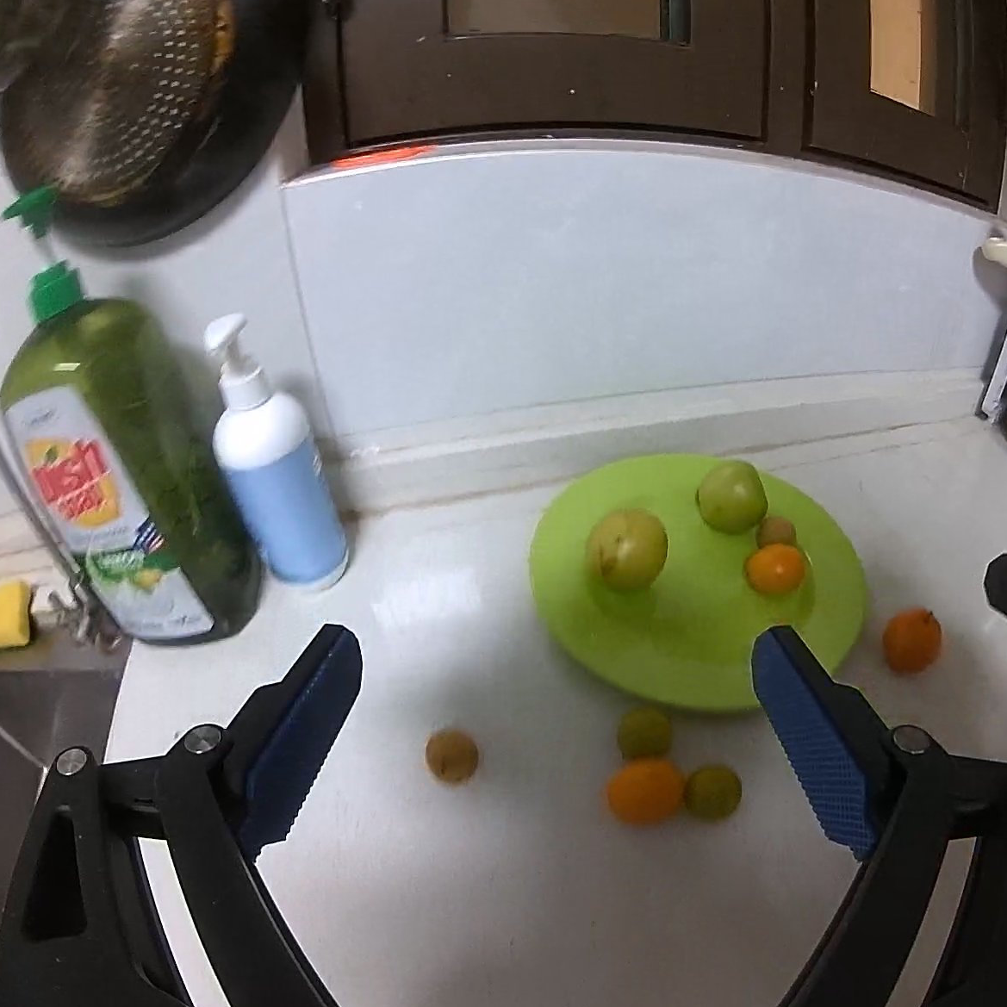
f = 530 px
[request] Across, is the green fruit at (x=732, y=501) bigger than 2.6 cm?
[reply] yes
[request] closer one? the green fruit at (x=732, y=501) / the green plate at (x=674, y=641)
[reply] green plate
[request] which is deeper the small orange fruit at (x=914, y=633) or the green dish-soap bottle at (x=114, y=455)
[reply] small orange fruit
